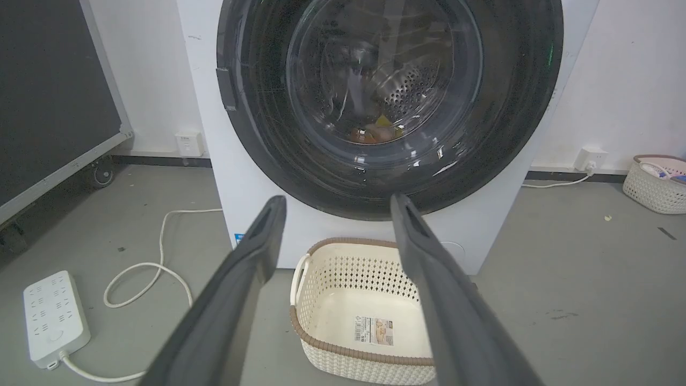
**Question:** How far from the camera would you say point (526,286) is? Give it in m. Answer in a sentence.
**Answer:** The range from the camera to point (526,286) is 0.684m.

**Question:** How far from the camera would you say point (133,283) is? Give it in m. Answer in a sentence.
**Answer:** The range from the camera to point (133,283) is 0.652m.

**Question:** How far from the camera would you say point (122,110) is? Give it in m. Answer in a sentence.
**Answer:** The range from the camera to point (122,110) is 1.000m.

